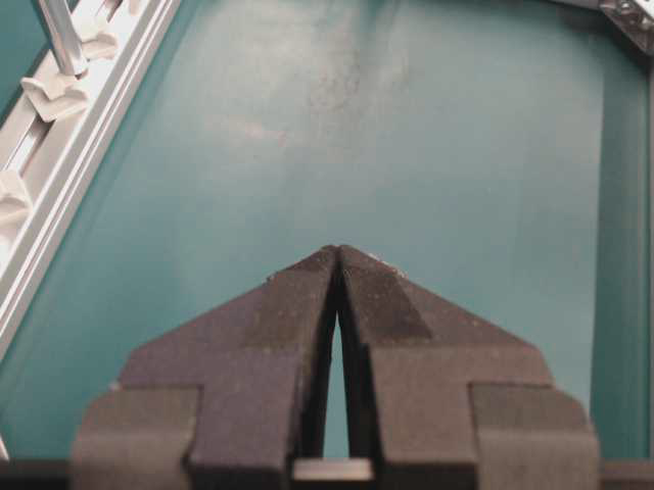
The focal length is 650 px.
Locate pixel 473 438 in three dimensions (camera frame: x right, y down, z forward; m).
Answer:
(0.017, 0.021, 0.070)

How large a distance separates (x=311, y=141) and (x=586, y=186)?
124mm

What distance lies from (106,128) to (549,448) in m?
0.24

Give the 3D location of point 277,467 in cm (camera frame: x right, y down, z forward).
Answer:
(-0.4, 2.3, 6.7)

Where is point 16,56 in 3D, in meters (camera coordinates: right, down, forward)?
(-0.140, -0.087, 0.304)

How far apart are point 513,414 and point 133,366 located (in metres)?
0.05

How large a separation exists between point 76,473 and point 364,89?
0.26 metres

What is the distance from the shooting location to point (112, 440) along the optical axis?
0.07 m

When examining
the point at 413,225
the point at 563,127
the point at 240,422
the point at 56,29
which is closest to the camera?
the point at 240,422

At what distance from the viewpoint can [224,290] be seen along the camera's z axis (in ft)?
0.83

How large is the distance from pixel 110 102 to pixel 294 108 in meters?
0.08

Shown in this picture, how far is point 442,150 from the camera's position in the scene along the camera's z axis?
0.29 meters

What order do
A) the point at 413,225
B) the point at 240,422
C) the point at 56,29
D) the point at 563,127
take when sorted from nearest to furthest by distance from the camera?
the point at 240,422 < the point at 56,29 < the point at 413,225 < the point at 563,127

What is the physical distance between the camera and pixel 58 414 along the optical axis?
0.23 meters

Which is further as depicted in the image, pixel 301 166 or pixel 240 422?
pixel 301 166

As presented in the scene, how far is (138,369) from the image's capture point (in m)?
0.08

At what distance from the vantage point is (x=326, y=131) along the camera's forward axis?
0.29m

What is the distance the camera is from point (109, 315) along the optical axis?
0.25 metres

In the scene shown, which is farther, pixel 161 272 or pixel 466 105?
pixel 466 105

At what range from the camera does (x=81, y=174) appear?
0.860 feet

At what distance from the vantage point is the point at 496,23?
0.33 metres

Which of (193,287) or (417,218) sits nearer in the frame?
(193,287)

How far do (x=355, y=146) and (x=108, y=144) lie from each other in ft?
0.35
